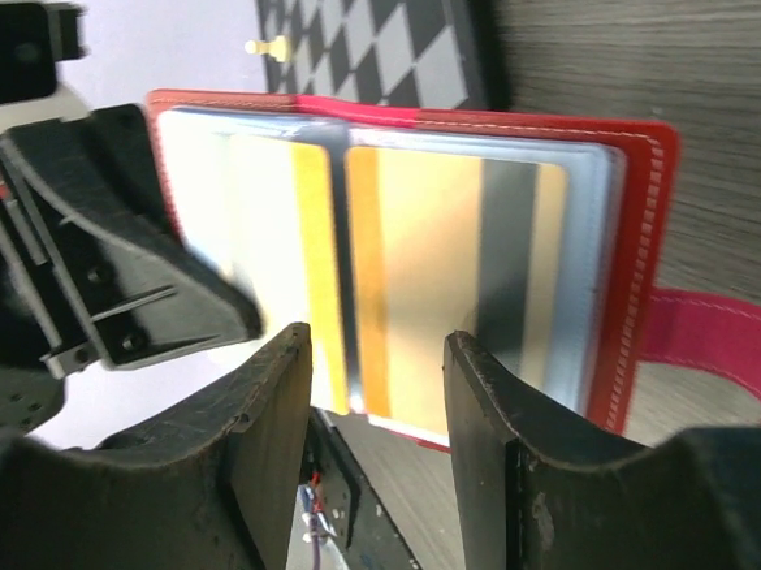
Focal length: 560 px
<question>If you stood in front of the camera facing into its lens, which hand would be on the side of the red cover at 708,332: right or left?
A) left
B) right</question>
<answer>A</answer>
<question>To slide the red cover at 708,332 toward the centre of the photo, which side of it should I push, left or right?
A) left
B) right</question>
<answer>B</answer>
